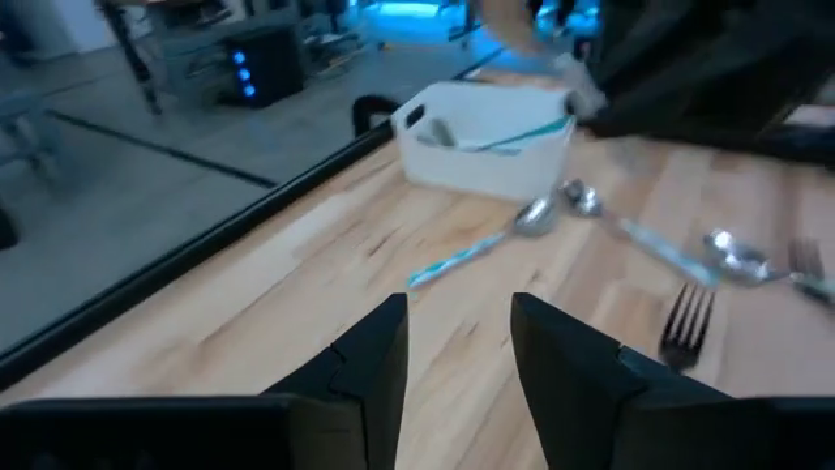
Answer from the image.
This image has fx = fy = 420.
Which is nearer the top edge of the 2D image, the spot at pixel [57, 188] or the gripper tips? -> the spot at pixel [57, 188]
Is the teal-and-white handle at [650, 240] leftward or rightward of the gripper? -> right
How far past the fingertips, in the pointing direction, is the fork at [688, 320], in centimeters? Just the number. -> 18.6
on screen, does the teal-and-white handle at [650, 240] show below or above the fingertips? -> above
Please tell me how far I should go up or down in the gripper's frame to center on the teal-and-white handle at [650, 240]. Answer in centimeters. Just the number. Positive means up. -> -8.2
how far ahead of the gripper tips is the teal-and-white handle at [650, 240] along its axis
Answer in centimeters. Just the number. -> 27.9
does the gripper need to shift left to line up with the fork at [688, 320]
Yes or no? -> no
